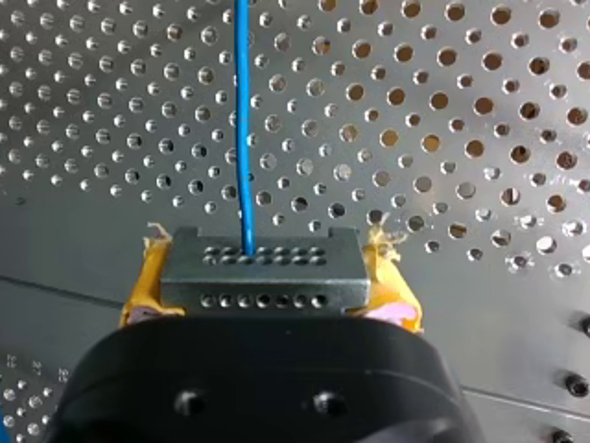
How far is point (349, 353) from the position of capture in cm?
8.3

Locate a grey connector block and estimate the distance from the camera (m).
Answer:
(260,264), 0.114 m

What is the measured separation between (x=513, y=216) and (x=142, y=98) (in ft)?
0.707

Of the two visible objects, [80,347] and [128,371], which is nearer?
[128,371]

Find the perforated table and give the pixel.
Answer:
[471,111]

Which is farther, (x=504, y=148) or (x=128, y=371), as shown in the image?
(x=504, y=148)

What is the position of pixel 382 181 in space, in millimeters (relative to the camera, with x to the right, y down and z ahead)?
(47, -21, 304)

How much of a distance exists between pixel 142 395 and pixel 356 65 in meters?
0.249

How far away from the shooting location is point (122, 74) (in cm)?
32.7

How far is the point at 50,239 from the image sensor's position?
1.150ft

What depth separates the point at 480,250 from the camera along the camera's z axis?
29.8 cm

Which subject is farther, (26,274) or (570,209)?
(26,274)

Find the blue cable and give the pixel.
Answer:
[242,111]

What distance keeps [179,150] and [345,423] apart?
0.884ft

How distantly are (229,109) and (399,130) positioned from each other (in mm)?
94

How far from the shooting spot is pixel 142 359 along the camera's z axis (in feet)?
0.261

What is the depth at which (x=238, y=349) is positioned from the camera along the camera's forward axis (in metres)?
0.083

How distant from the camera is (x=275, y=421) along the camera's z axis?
70 millimetres

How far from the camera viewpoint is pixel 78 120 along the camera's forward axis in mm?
339

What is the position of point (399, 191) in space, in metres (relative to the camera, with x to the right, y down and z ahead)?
(0.055, -0.016, 0.300)
